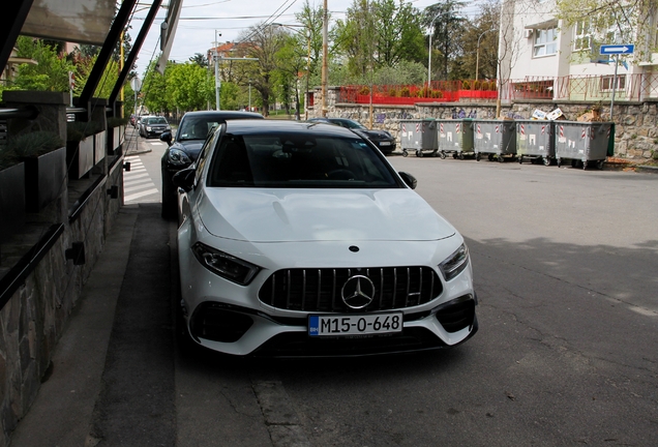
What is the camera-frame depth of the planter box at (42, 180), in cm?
401.6
